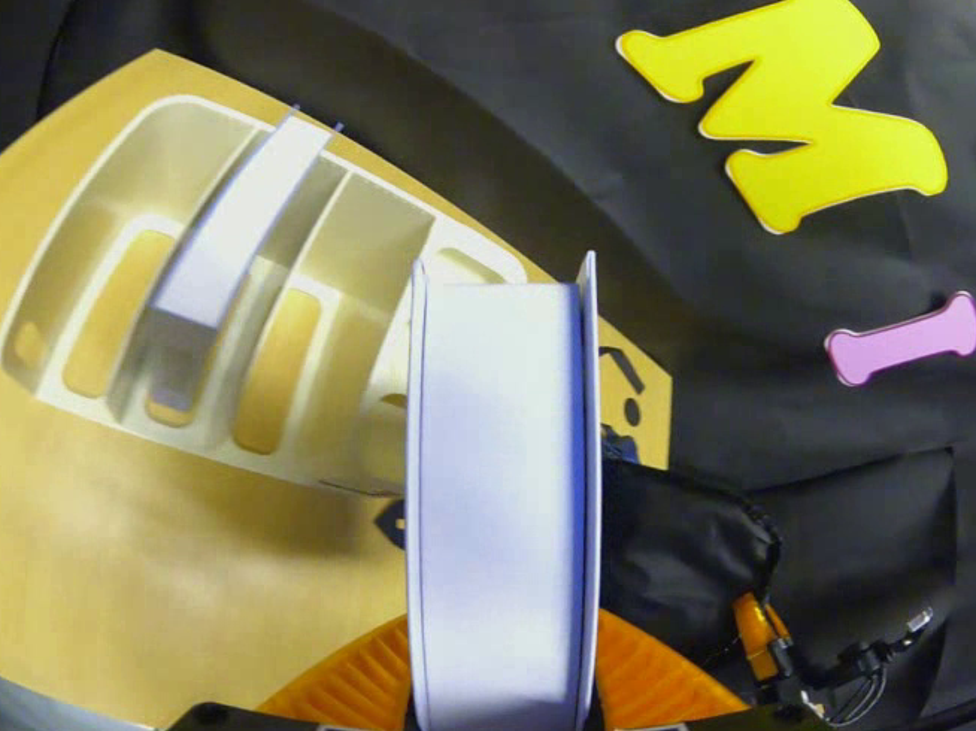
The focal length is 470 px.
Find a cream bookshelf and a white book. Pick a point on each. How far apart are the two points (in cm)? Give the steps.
Cream bookshelf: pixel (324, 375), depth ≈ 43.7 cm
White book: pixel (499, 525), depth ≈ 10.4 cm
Offset across the image ≈ 18.6 cm
Depth offset = 43.7 − 10.4 = 33.3 cm
Distance = √(offset across the image² + depth offset²) = √(18.6² + 33.3²) = 38.1 cm
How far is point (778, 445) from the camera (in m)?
0.79
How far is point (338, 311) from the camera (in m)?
0.45
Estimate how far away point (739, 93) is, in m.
0.31
